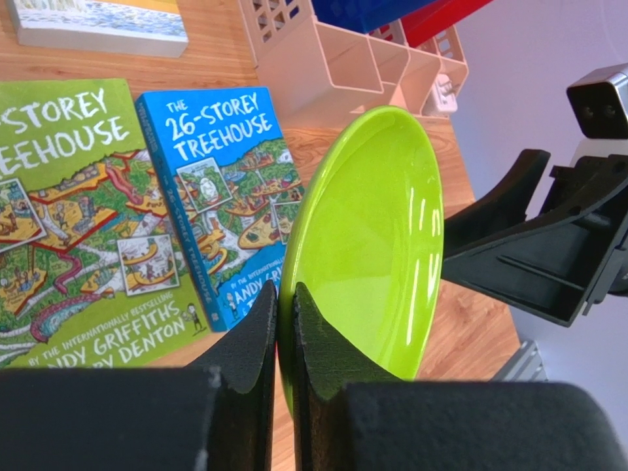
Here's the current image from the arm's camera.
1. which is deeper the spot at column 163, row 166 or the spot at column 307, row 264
the spot at column 163, row 166
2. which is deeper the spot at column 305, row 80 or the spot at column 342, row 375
the spot at column 305, row 80
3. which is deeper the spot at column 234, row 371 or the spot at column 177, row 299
the spot at column 177, row 299
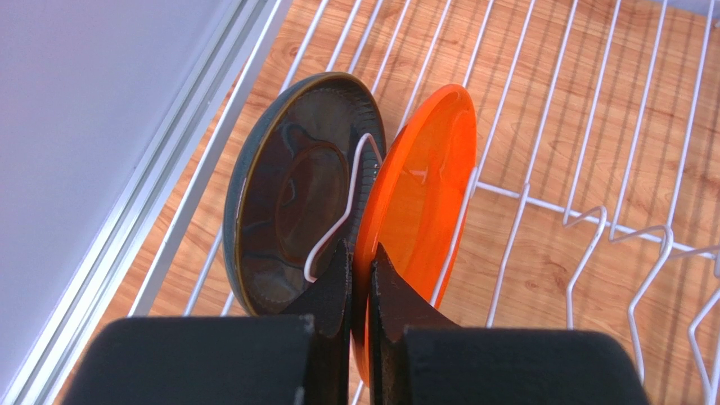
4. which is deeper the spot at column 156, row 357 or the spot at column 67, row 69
the spot at column 67, row 69
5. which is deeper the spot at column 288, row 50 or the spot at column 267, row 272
the spot at column 288, row 50
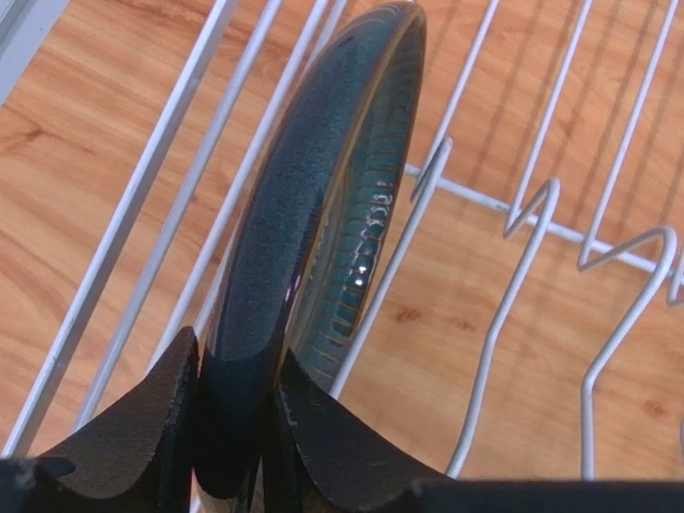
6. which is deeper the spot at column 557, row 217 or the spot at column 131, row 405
the spot at column 557, row 217
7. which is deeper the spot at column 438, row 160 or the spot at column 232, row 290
the spot at column 438, row 160
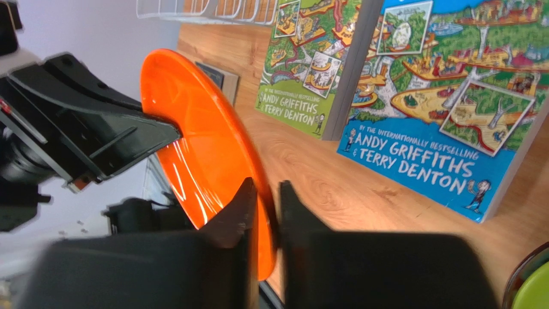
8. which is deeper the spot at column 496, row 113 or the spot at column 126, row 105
the spot at column 126, row 105
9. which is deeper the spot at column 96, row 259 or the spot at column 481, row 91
the spot at column 481, row 91
